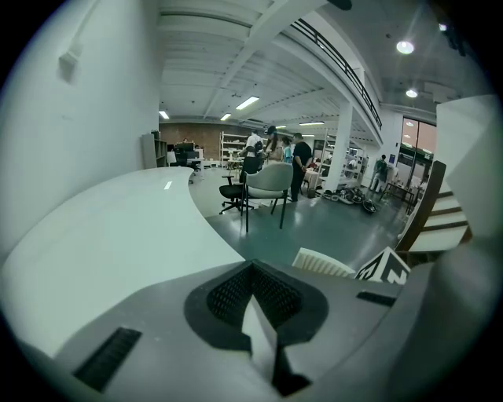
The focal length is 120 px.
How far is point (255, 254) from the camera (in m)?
1.063
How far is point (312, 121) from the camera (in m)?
4.193
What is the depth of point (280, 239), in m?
1.273
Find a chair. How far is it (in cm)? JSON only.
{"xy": [267, 184], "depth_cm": 107.0}
